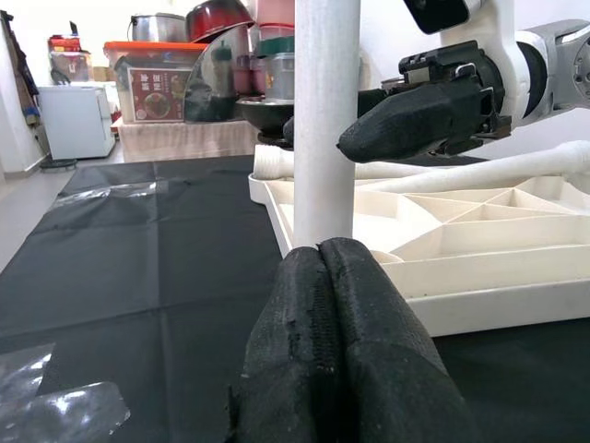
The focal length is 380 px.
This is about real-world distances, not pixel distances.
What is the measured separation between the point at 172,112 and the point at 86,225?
86.8 centimetres

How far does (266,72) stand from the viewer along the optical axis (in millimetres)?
1102

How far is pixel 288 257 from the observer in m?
0.091

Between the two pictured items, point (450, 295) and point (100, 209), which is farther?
point (100, 209)

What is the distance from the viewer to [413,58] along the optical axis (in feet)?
0.680

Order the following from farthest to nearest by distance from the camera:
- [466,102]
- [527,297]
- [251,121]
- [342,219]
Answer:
[251,121] > [527,297] > [342,219] > [466,102]

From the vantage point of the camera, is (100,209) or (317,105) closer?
(317,105)

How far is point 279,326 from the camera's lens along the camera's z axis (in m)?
0.065

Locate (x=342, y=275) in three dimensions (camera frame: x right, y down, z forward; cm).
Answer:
(0.9, 1.2, 7.6)

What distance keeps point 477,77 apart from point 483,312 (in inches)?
6.38

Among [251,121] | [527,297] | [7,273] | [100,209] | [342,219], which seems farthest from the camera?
[251,121]

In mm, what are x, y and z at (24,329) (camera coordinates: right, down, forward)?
(-210, 86, 283)

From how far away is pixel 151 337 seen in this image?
27.4 cm

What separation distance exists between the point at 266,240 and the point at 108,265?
0.164 metres

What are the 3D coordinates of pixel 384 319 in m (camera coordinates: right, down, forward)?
(0.015, 0.018, 0.064)

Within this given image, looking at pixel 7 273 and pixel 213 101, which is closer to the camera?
pixel 7 273

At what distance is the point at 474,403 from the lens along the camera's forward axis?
8.62 inches

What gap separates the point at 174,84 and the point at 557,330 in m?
1.216

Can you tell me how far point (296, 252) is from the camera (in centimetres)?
9.0

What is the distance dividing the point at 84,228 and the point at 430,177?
1.468 feet

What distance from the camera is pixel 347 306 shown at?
68mm

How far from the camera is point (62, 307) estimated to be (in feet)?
1.006

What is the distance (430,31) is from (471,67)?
0.121ft
